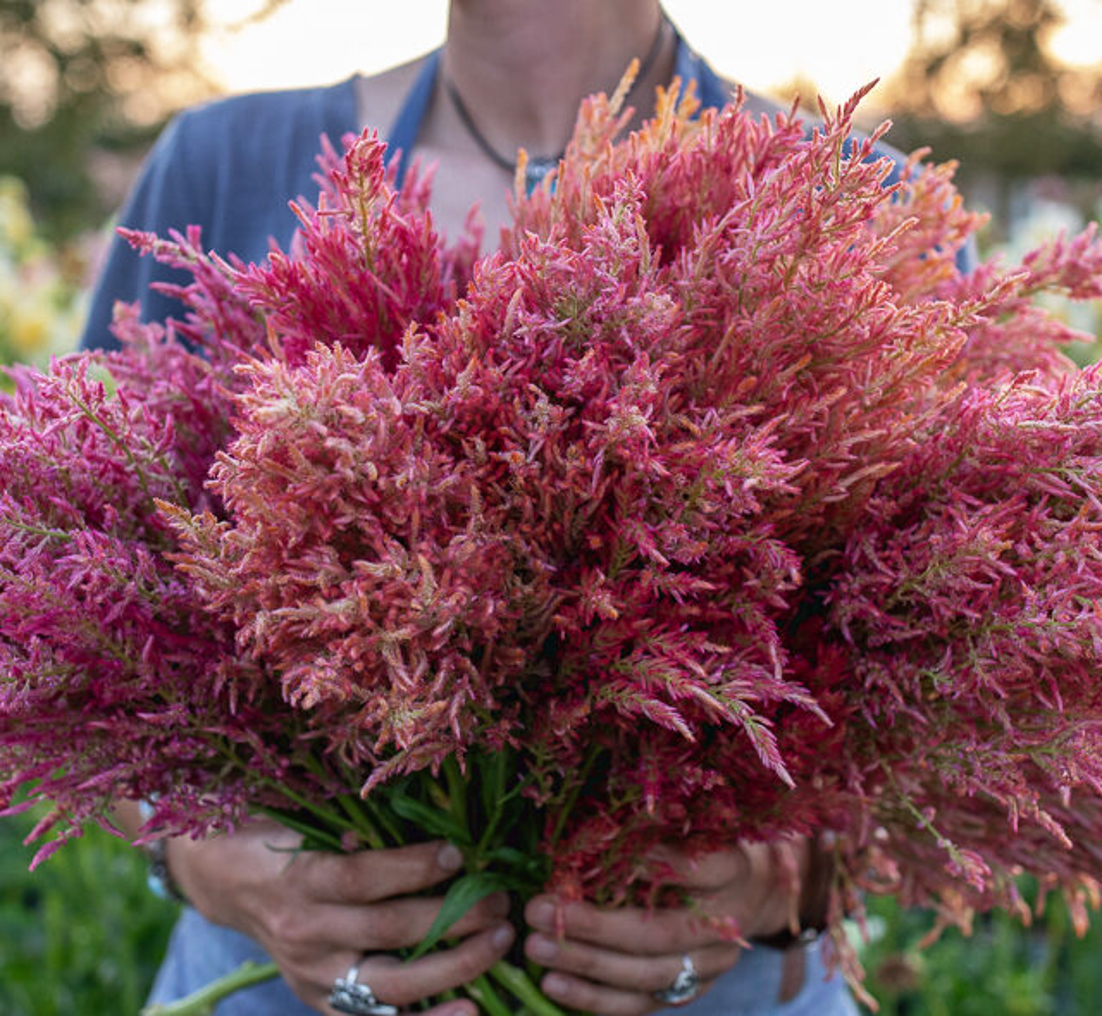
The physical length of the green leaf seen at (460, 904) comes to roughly 2.3 in.
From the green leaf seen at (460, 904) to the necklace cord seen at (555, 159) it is 19.4 in.
